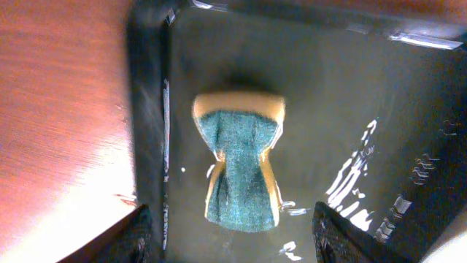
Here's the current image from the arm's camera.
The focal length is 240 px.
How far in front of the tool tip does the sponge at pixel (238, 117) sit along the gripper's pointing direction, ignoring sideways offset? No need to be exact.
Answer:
approx. 60 millimetres
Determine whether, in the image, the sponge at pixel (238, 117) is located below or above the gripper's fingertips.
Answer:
above
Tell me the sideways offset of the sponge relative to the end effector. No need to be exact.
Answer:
3 millimetres right
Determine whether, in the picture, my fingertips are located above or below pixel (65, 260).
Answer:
above
